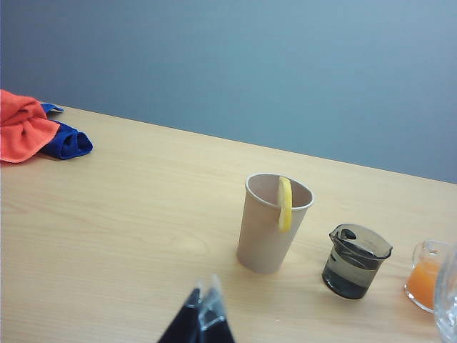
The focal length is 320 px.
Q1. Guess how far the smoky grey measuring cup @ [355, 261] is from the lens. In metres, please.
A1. Roughly 0.333 m.

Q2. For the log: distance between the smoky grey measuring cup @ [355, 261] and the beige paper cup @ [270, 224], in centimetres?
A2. Roughly 9.7 cm.

